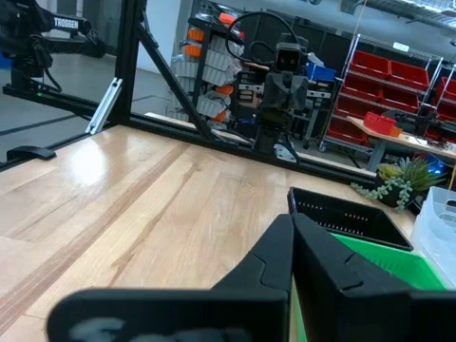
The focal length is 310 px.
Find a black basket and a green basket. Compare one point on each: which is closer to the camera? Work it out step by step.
Black basket: at (354, 219), depth ~ 48.0 cm
Green basket: at (405, 264), depth ~ 35.5 cm
Comparison: 35.5 < 48.0
Closer to the camera: green basket
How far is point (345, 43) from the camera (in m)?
4.185
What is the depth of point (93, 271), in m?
0.301
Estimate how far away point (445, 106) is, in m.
3.843
